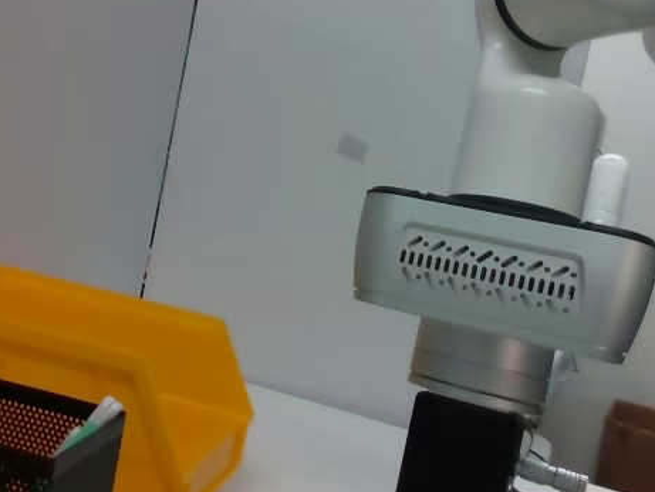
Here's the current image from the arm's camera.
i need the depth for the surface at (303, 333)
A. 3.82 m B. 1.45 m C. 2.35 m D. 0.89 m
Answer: D
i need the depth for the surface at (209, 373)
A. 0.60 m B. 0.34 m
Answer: A
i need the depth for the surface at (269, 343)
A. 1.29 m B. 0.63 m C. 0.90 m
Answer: C
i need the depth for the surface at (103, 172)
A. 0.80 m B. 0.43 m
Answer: A
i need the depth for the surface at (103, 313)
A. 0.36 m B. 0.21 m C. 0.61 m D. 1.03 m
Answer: C
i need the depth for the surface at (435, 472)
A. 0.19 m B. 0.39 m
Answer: B
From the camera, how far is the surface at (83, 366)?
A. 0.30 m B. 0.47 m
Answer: B
